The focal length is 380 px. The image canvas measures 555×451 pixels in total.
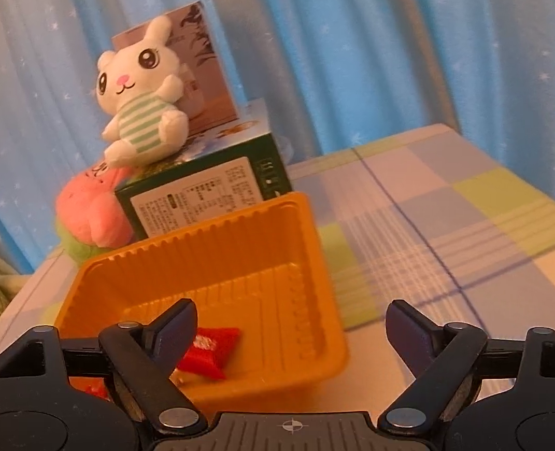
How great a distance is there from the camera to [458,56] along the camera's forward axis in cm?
61.2

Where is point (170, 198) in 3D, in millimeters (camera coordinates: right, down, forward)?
(-128, -31, 452)

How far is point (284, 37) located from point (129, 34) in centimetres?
27.9

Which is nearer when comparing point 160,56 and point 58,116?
point 160,56

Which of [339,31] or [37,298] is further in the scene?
[339,31]

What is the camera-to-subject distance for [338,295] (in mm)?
362

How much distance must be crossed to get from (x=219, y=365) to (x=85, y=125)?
0.75m

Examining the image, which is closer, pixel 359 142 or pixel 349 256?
pixel 349 256

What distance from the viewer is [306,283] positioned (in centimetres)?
34.9

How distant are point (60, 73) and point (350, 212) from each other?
74.3 cm

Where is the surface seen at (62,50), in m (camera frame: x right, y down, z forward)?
(-0.499, -0.396, 0.728)

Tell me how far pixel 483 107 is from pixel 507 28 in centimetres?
17.1

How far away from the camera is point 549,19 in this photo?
487 millimetres

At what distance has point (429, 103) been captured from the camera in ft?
2.09

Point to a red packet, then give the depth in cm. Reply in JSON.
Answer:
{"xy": [213, 350], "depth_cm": 31.1}

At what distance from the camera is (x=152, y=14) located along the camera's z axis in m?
0.68

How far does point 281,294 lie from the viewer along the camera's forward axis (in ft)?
1.24

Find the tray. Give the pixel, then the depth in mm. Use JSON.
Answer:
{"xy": [319, 269], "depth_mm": 292}

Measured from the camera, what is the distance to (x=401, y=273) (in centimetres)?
35.5
